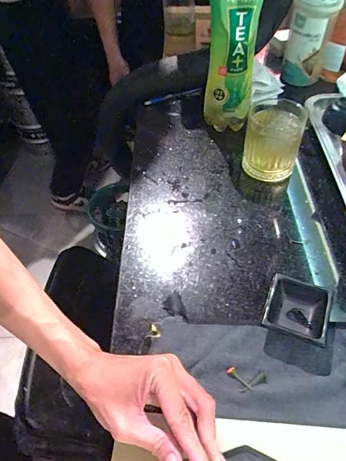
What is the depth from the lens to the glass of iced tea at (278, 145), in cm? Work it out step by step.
Edges: (283, 98), (261, 181)
Physical span across the view ≈ 13.5 cm
Span in the image = √((283 - 261)² + (181 - 98)²) = 86 px
Focal length ≈ 350 px
Distance = focal length × physical span / span in the image = 350 × 13.5 / 86 = 54.9 cm
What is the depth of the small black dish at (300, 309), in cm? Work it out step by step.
Edges: (266, 298), (329, 318)
Physical span across the view ≈ 7.4 cm
Span in the image = √((329 - 266)² + (318 - 298)²) = 66 px
Distance = focal length × physical span / span in the image = 350 × 7.4 / 66 = 39.2 cm
